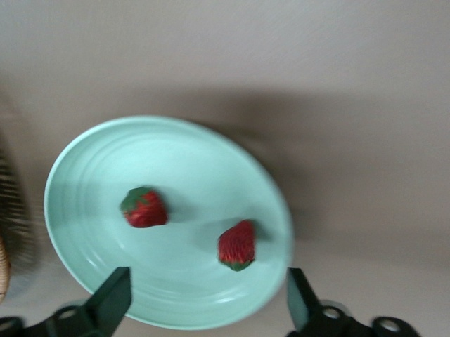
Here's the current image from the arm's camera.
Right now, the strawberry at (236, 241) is 42 mm from the gripper tips.
